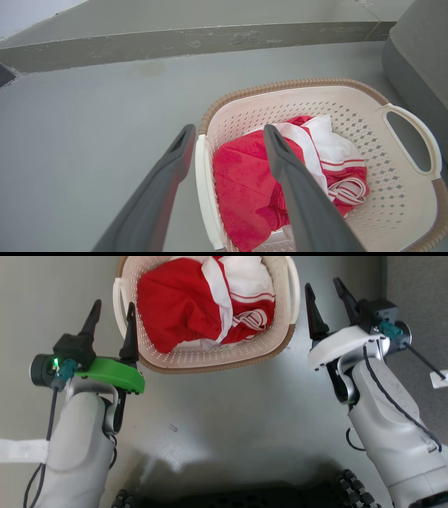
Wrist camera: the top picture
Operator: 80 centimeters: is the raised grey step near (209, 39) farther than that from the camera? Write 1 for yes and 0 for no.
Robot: 0
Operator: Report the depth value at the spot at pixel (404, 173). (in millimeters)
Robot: 227 millimeters
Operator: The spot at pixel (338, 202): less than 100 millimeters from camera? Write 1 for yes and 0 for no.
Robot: 0
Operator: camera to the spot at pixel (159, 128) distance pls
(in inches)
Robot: 14 inches
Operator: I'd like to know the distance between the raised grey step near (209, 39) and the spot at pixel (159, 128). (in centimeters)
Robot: 26 centimeters
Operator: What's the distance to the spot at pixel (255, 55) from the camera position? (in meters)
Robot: 0.48 meters
